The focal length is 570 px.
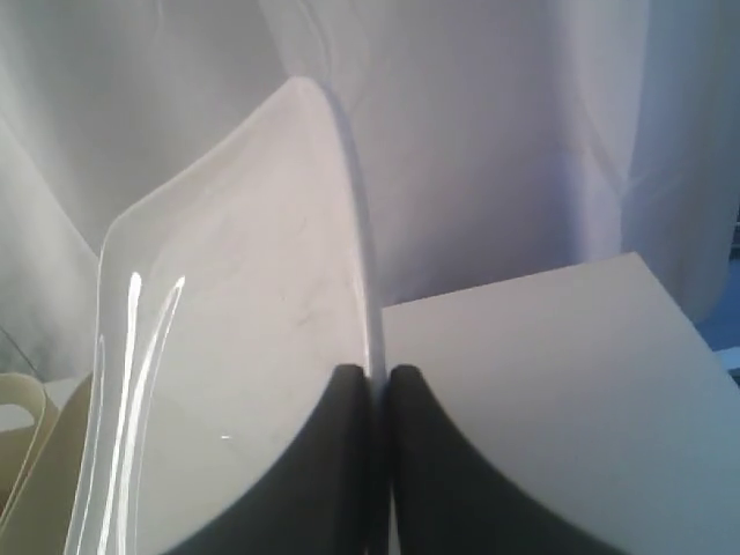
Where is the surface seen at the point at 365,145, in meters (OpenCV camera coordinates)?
(-0.003, -0.100, 0.532)

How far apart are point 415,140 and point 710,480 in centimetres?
35.0

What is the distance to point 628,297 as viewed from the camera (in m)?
0.521

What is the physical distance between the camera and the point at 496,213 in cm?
59.3

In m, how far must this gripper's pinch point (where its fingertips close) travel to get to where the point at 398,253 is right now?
0.498

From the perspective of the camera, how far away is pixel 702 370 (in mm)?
450

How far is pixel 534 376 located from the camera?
1.559 feet

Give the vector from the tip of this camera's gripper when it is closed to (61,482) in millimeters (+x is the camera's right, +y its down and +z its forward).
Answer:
(-179, 103, 216)

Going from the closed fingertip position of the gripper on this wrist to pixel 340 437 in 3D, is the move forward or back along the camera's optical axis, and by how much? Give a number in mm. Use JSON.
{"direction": "back", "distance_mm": 34}

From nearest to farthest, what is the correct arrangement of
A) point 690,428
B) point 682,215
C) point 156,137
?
1. point 690,428
2. point 156,137
3. point 682,215

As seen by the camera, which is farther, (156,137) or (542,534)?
(156,137)

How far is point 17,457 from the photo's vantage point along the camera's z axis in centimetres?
44.7

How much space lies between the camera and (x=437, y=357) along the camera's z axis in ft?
1.674

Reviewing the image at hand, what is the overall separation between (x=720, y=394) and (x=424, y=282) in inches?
11.85

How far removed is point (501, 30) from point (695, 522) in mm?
383

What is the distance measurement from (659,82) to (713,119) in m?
0.073

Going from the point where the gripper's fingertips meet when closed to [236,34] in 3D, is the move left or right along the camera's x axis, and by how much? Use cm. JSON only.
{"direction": "left", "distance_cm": 10.5}

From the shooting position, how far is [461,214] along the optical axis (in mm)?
590

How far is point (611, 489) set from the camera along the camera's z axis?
39.3 cm

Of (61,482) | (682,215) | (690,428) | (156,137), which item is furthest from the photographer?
(682,215)

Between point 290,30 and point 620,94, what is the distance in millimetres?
291

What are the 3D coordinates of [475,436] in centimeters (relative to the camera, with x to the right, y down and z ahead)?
(8.3, 14.3, 44.4)

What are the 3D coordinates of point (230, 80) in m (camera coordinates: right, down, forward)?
(-0.117, -0.145, 0.483)

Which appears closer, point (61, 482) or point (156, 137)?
point (61, 482)

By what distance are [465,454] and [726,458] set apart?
1.320ft

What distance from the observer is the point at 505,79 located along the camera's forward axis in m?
0.500

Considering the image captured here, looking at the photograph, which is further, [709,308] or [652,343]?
[709,308]
